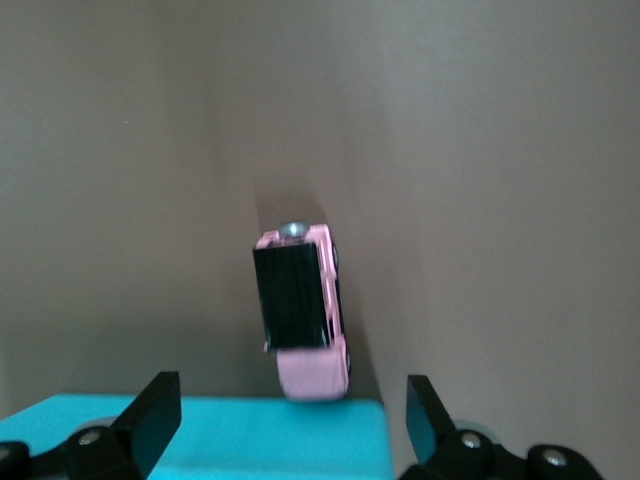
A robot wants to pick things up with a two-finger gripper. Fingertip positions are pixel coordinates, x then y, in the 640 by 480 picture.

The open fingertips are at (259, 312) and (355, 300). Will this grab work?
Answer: Yes

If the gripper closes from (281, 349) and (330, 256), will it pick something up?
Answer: No

